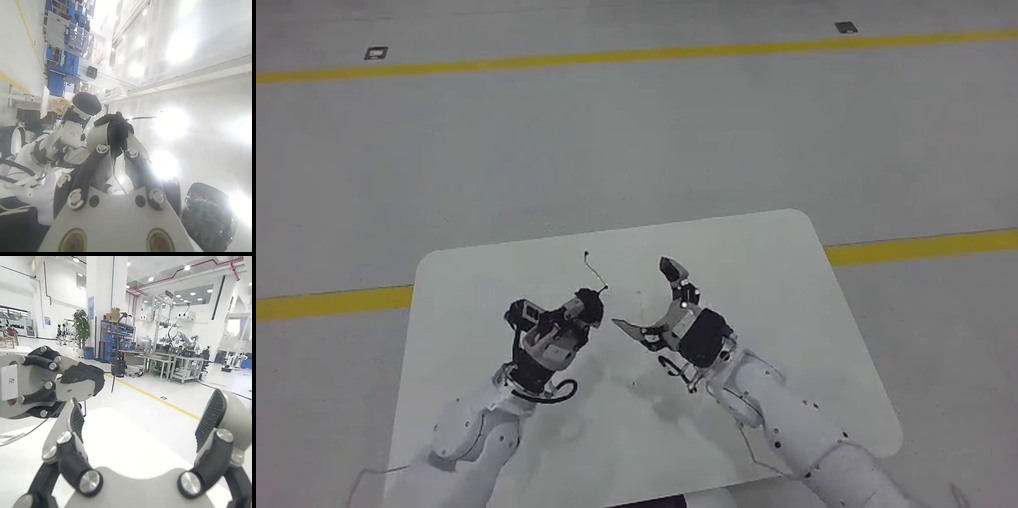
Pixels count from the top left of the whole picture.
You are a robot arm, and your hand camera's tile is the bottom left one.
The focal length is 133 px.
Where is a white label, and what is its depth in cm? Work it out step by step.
Position in the image: (8, 381)
Edge pixels: (8, 365), (10, 399)
Size in the image = sqrt((10 - 8)^2 + (399 - 365)^2) = 34 px
Physical size ≈ 3.8 cm
Distance = focal length * physical size / size in the image = 133 * 3.8 / 34 = 14.9 cm
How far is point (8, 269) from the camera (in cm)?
495.4
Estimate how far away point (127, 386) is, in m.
3.19
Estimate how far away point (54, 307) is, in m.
5.86
